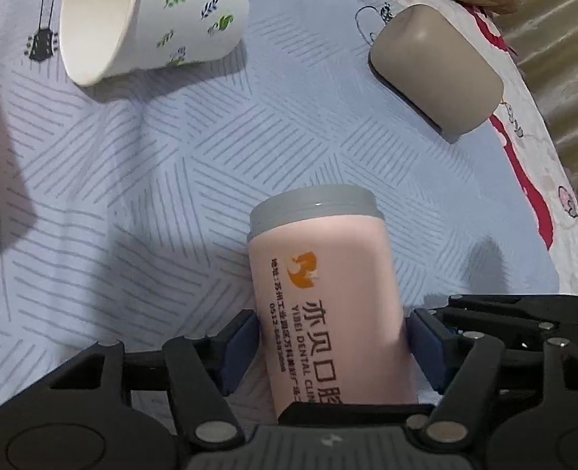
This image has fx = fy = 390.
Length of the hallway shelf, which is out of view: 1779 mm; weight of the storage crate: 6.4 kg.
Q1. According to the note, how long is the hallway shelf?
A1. The hallway shelf is 1779 mm long.

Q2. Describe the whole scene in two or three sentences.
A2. A black gripper reaches in from the bottom of the photo around a pale pink, cup-shaped object with a grey end and printed lettering. Two more cup-shaped objects, one white and one beige, lie on a light bluish cloth with a zigzag texture and a floral pattern. A red trim and some brownish fabric show at the right.

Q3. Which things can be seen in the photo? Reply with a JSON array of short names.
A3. ["pink cup-shaped object with printed lettering", "white cup-shaped object", "beige cup-shaped object", "light bluish patterned cloth", "red trim", "brownish fabric", "black gripper"]

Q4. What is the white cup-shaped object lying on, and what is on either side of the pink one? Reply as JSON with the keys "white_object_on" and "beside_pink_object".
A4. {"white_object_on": "light bluish patterned cloth", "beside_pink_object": "black gripper fingers"}

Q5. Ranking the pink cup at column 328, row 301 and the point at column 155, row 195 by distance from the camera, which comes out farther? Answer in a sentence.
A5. Between the pink cup at column 328, row 301 and the point at column 155, row 195, the more distant from the lens is the point at column 155, row 195.

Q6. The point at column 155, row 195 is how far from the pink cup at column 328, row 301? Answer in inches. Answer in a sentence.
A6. As the crow flies, the pink cup at column 328, row 301 to the point at column 155, row 195 is 3.6 inches.

